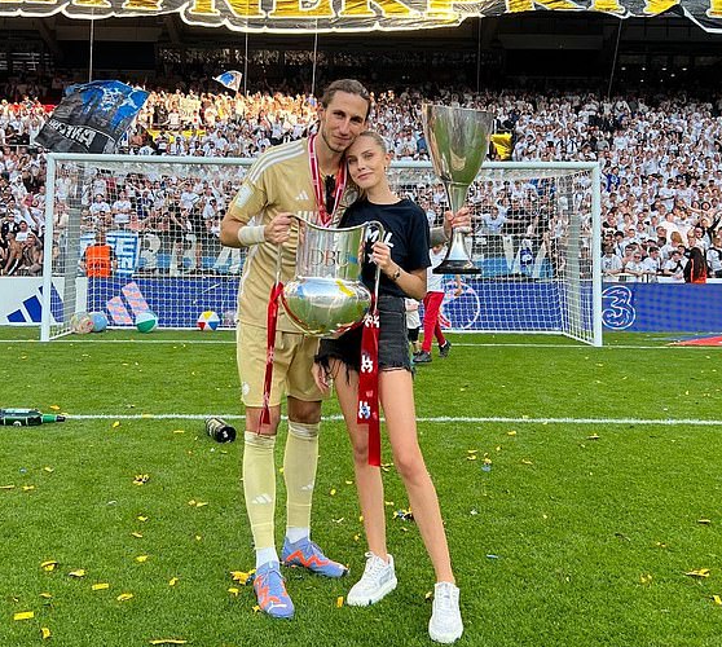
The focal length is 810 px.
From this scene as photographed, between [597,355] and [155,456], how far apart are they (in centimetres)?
655

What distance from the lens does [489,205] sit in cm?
1309

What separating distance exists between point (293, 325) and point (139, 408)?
3.69 meters

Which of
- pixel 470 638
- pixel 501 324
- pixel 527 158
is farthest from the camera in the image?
pixel 527 158

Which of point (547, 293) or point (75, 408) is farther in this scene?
point (547, 293)

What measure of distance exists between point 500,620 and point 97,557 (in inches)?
65.8

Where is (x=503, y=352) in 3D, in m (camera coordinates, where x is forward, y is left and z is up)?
(10.20, -1.79, -0.36)

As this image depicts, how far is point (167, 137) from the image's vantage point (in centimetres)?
2028

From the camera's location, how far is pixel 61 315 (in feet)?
39.7

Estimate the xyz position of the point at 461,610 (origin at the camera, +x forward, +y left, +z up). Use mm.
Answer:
(2944, -362, -1034)

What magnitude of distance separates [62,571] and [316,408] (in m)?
1.19

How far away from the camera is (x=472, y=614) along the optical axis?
114 inches

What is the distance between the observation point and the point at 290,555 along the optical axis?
3363 millimetres

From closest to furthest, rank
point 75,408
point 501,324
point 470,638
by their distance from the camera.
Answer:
point 470,638, point 75,408, point 501,324

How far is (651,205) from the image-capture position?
59.6 feet

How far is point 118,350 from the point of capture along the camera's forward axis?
393 inches

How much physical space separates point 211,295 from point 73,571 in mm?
9461

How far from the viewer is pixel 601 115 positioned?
23.1 metres

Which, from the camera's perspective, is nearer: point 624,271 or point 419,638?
point 419,638

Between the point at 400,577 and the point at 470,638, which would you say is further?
the point at 400,577

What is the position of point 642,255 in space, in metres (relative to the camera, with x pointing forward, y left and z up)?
(15.45, -5.33, 1.29)

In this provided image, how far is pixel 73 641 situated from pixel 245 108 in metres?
21.1

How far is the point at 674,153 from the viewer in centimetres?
2102
